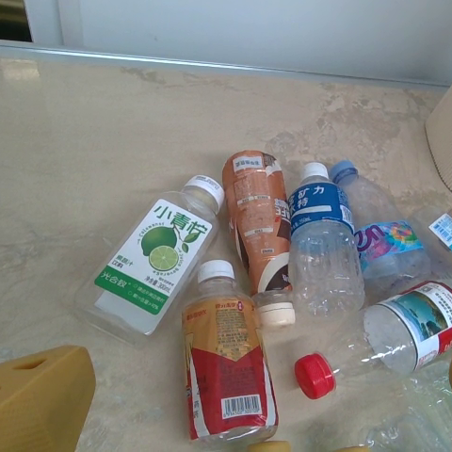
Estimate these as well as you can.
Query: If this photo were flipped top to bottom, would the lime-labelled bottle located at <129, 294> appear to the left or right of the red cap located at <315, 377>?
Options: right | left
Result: left
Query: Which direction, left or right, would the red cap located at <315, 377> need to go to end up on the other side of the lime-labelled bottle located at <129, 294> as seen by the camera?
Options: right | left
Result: left
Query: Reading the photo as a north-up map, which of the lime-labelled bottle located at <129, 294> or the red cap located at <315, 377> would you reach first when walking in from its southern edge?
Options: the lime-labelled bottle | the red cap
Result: the red cap
